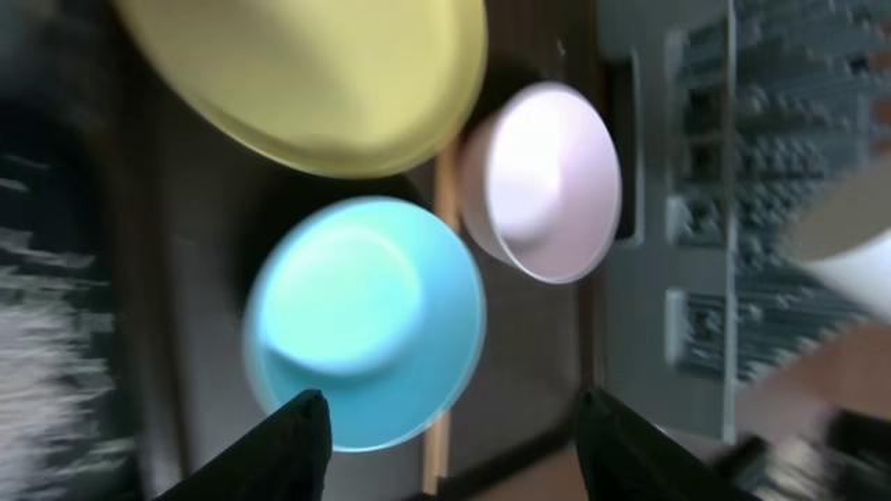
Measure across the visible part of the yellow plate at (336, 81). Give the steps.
True size ≈ 15.8 cm
Edge pixels: (177, 89), (478, 89)
Apparent size = 478 - 177 = 301 px
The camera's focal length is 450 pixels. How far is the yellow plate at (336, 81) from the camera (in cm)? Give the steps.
Depth = focal length * true size / apparent size = 450 * 15.8 / 301 = 23.6 cm
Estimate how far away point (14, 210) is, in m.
0.175
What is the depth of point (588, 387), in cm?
37.4
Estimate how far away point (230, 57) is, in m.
0.213
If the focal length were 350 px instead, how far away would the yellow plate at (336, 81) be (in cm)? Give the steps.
Depth = focal length * true size / apparent size = 350 * 15.8 / 301 = 18.4 cm
